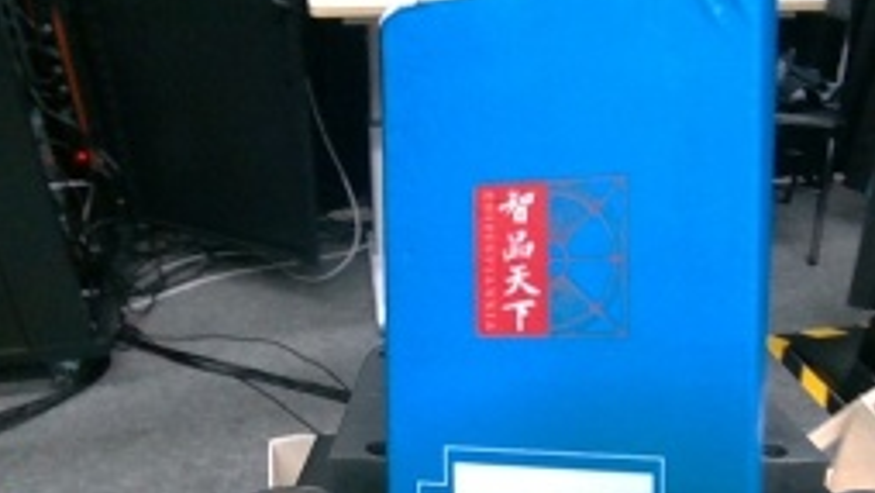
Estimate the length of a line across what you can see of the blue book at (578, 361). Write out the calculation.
Actual size ≈ 3.5 cm
Opposite edges: (387, 361), (766, 361)
Size in pixels = 766 − 387 = 379 px
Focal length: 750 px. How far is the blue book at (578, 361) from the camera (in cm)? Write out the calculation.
Depth = focal length × actual size / size in pixels = 750 × 3.5 / 379 = 6.9 cm
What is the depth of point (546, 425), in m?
0.070
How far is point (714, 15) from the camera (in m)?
0.061
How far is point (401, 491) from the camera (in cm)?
7.4
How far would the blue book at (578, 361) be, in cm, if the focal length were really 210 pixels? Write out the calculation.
Depth = focal length × actual size / size in pixels = 210 × 3.5 / 379 = 1.9 cm
